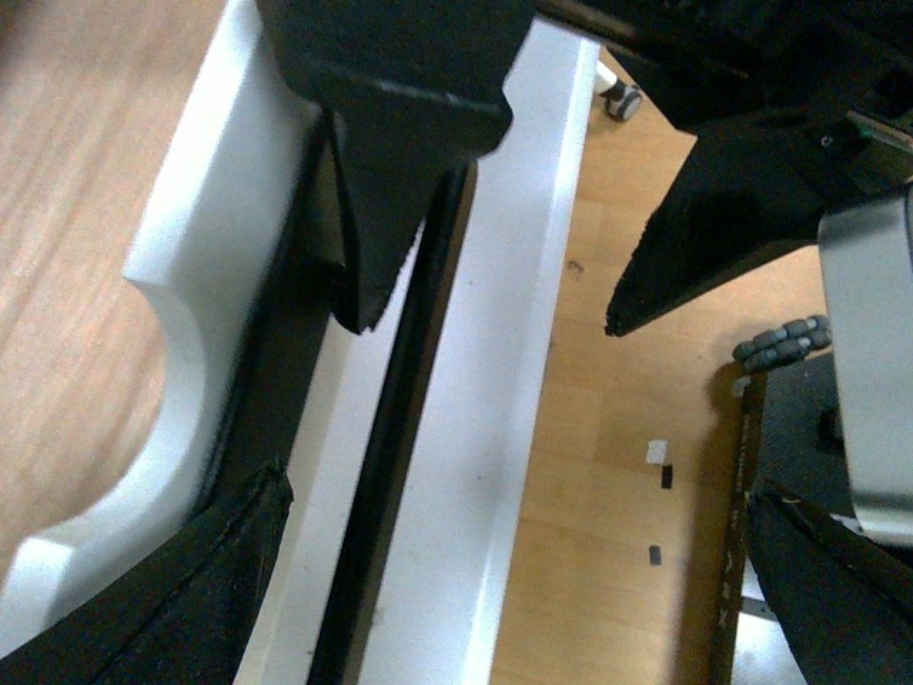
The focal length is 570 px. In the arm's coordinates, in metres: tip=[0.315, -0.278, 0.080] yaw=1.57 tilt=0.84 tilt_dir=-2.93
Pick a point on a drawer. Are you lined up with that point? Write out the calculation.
Drawer: at (193, 237)
Spot straight below the gripper: (571, 517)
Error right in the image ≈ -0.044 m
Error up in the image ≈ 0.031 m
Image right, in the arm's axes = (cos(yaw), sin(yaw)) = (cos(1.57), sin(1.57)) = (0.001, 1.000)
Image up, in the arm's axes = (-sin(yaw), cos(yaw)) = (-1.000, 0.001)
Move = error right · image right + error up · image up = -0.044 · (0.001, 1.000) + 0.031 · (-1.000, 0.001) = (-0.031, -0.044) m
Goal = tip + move = (0.315, -0.278) + (-0.031, -0.044) = (0.284, -0.322) m
Length of the move = √((-0.031)² + (-0.044)²) = 0.054 m
Lined up (within 0.02 m)? 0.054 ≥ 0.02, so no
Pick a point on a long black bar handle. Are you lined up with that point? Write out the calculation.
Long black bar handle: at (393, 443)
Spot straight below the gripper: (571, 517)
Error right in the image ≈ -0.023 m
Error up in the image ≈ 0.005 m
Image right, in the arm's axes = (cos(yaw), sin(yaw)) = (cos(1.57), sin(1.57)) = (0.001, 1.000)
Image up, in the arm's axes = (-sin(yaw), cos(yaw)) = (-1.000, 0.001)
Move = error right · image right + error up · image up = -0.023 · (0.001, 1.000) + 0.005 · (-1.000, 0.001) = (-0.005, -0.023) m
Goal = tip + move = (0.315, -0.278) + (-0.005, -0.023) = (0.310, -0.301) m
Length of the move = √((-0.005)² + (-0.023)²) = 0.024 m
Lined up (within 0.02 m)? 0.024 ≥ 0.02, so no
